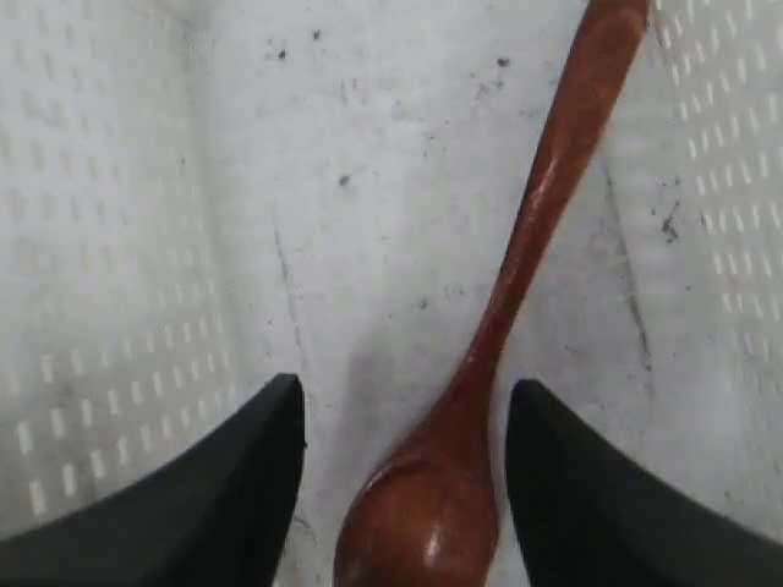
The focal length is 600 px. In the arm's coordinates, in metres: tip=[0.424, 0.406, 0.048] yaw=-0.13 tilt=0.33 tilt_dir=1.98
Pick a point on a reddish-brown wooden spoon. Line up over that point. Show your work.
Reddish-brown wooden spoon: at (469, 401)
Where the gripper would land: (419, 383)
Offset right in the image: about 0.013 m
Offset up in the image: about -0.002 m
Image right, in the arm's axes = (cos(yaw), sin(yaw)) = (cos(-0.13), sin(-0.13)) = (0.992, -0.130)
Image up, in the arm's axes = (-sin(yaw), cos(yaw)) = (0.130, 0.992)
Move = offset right * image right + offset up * image up = 0.013 * (0.992, -0.130) + (-0.002) * (0.130, 0.992) = (0.013, -0.004) m
Target = tip + move = (0.424, 0.406) + (0.013, -0.004) = (0.437, 0.402) m
Distance to move = sqrt(0.013^2 + (-0.004)^2) = 0.014 m
Lined up before moving (within 0.02 m)? 0.014 < 0.02, so yes
